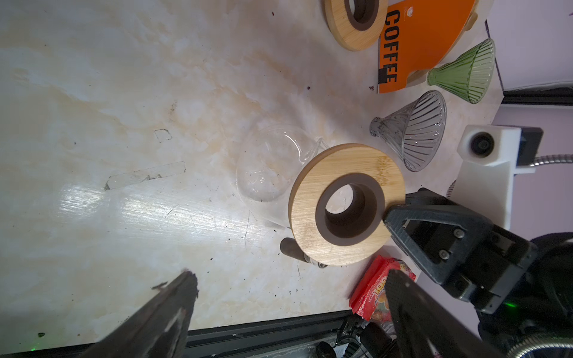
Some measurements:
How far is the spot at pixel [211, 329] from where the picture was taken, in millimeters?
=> Close to 293 millimeters.
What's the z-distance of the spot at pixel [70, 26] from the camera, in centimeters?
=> 15.1 centimeters from the camera.
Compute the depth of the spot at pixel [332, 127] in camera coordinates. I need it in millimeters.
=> Maybe 307 millimeters.
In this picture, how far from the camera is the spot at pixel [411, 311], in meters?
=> Roughly 0.077 meters from the viewpoint.
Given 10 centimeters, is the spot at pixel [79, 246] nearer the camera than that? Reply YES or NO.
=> NO
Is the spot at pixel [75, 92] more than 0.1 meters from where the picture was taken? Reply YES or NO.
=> YES
